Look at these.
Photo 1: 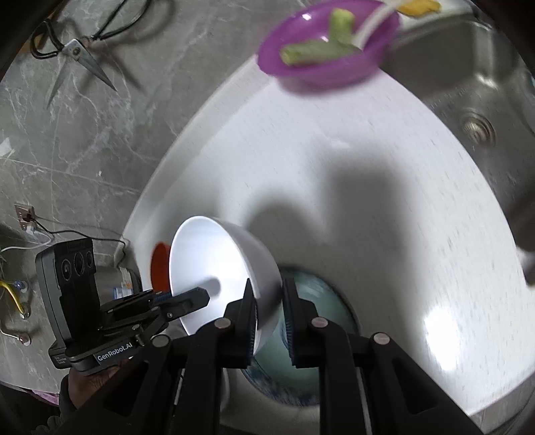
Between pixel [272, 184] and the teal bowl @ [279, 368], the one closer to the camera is the teal bowl @ [279, 368].
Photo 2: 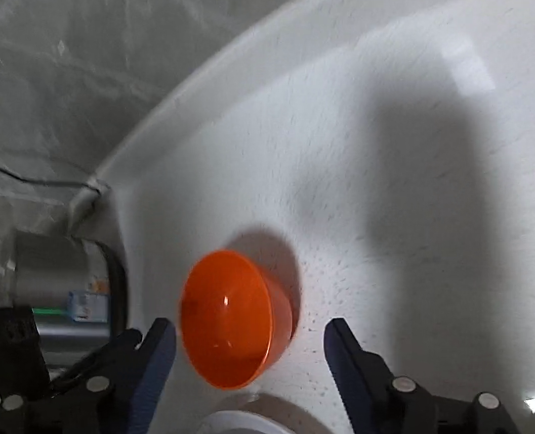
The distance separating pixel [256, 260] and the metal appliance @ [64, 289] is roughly 30cm.
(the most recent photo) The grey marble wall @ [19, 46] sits 20cm from the camera.
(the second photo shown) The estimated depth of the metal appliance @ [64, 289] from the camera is 37cm.
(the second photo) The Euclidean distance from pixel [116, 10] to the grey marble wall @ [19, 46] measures 11cm.
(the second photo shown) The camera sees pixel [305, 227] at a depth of 25cm.
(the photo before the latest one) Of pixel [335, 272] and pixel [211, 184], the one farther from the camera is pixel [211, 184].
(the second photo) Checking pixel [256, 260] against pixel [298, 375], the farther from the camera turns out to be pixel [256, 260].
